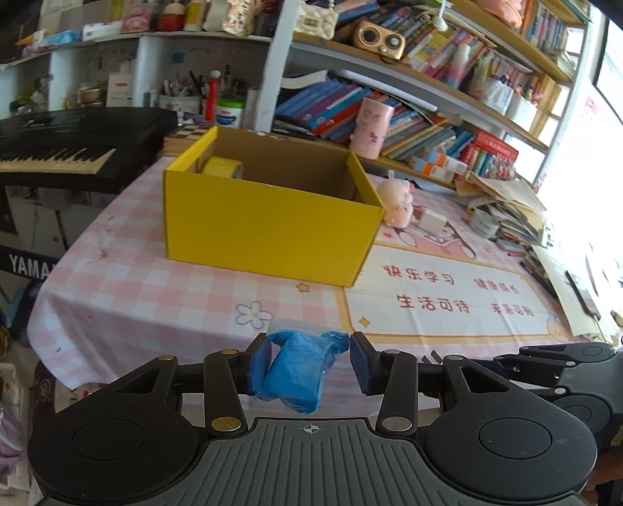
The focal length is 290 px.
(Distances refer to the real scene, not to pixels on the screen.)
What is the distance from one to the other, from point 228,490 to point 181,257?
0.315 meters

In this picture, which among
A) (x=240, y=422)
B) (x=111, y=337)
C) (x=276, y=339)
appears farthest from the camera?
(x=111, y=337)

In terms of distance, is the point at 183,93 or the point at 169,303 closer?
the point at 169,303

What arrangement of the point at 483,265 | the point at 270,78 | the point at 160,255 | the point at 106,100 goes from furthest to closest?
the point at 106,100 > the point at 270,78 > the point at 483,265 > the point at 160,255

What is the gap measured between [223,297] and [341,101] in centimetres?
66.2

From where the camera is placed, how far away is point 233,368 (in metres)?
0.096

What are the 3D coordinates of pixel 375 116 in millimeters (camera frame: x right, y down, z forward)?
(160, -391, 666)

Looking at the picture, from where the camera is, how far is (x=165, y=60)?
68.6cm

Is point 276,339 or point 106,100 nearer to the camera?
point 276,339

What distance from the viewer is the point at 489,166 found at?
78.2 cm

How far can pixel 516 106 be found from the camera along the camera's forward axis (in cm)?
61.0

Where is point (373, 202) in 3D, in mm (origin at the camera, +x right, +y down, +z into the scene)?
(68, -75, 322)

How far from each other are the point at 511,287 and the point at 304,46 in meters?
0.795

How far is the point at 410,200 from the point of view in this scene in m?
0.524

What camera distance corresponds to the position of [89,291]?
0.246 metres

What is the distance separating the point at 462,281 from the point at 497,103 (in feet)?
1.923

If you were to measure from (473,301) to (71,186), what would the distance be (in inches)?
30.48

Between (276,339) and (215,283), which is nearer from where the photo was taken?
(276,339)

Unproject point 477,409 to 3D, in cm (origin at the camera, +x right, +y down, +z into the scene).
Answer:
(4.2, 3.6, 5.9)

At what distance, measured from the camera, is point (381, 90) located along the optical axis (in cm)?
68.4

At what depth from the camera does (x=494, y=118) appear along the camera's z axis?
27.10 inches

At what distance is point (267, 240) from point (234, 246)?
0.037 metres

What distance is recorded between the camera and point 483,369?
8.1 centimetres
